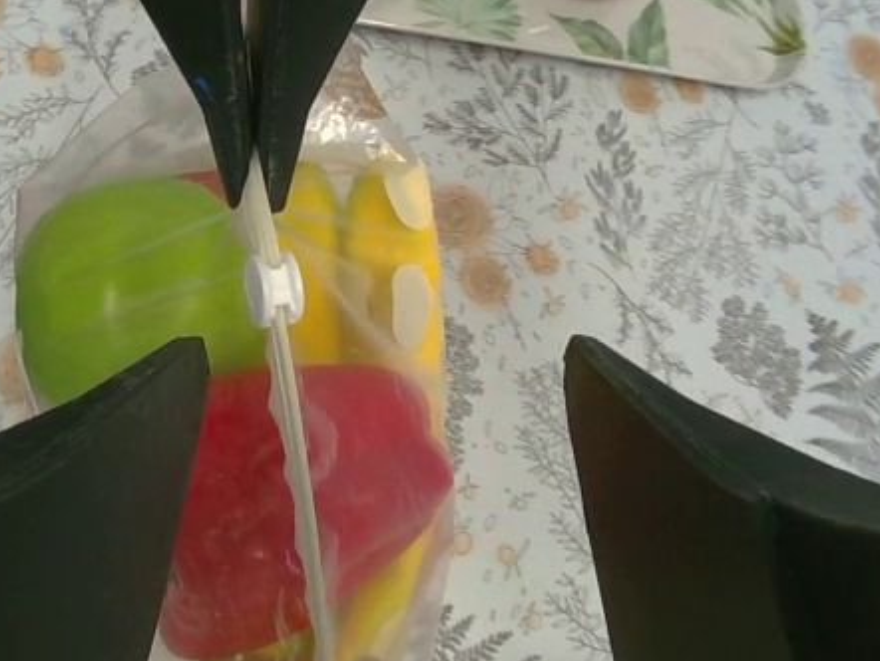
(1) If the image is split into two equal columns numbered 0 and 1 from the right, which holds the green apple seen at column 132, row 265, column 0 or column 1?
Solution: column 1
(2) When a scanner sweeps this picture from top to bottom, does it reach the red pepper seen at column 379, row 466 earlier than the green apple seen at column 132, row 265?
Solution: no
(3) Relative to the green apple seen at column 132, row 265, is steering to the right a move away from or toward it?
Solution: away from
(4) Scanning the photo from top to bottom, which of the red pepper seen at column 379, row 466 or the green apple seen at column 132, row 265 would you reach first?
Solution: the green apple
